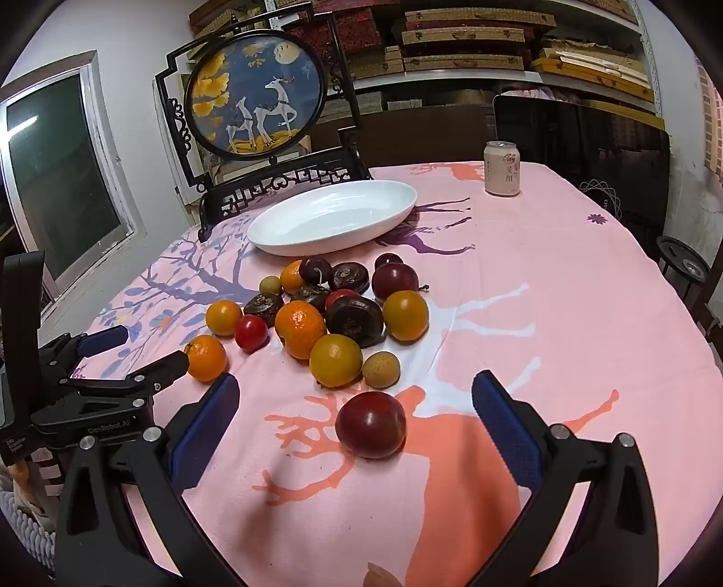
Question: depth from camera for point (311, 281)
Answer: 25.7 cm

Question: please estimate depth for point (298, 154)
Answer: 120.8 cm

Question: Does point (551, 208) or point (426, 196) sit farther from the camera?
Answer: Point (426, 196)

